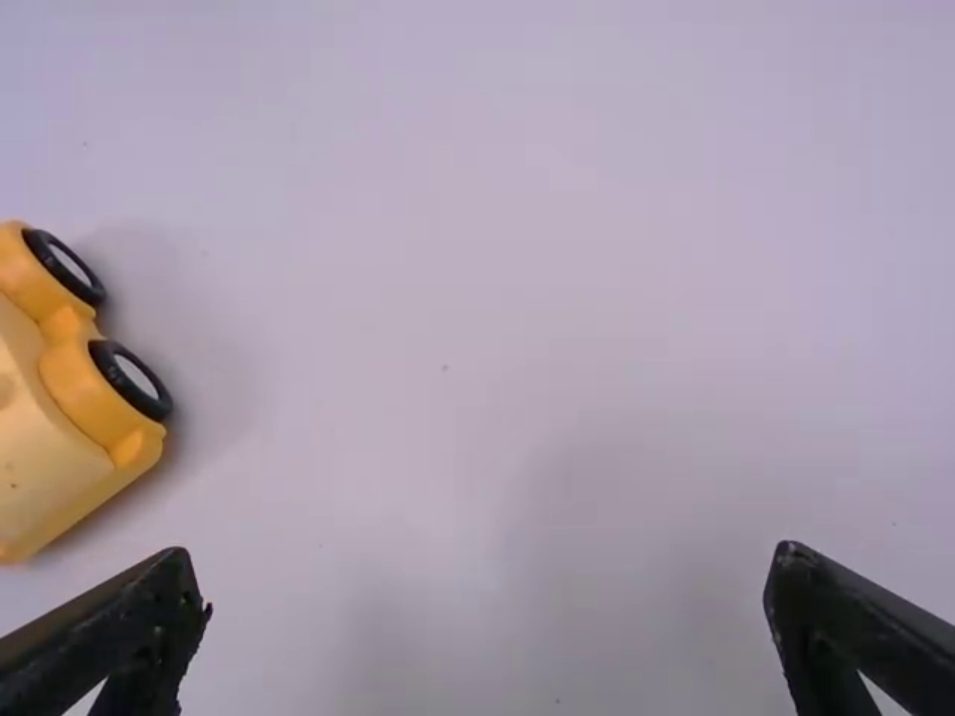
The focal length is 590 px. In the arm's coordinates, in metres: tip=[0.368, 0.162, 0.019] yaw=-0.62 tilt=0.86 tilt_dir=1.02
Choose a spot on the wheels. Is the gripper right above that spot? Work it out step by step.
Wheels: pixel (132, 382)
Going straight down, the gripper lands at: (501, 591)
Gap right in the picture ≈ -0.096 m
Gap up in the picture ≈ 0.050 m
Picture right, in the arm's axes = (cos(yaw), sin(yaw)) = (cos(-0.62), sin(-0.62)) = (0.814, -0.581)
Picture up, in the arm's axes = (-sin(yaw), cos(yaw)) = (0.581, 0.814)
Move = gap right * picture right + gap up * picture up = -0.096 * (0.814, -0.581) + 0.050 * (0.581, 0.814) = (-0.049, 0.096) m
Target = tip + move = (0.368, 0.162) + (-0.049, 0.096) = (0.319, 0.258) m
Length of the move = sqrt((-0.049)^2 + 0.096^2) = 0.108 m
Lined up (within 0.02 m)? 0.108 >= 0.02, so no
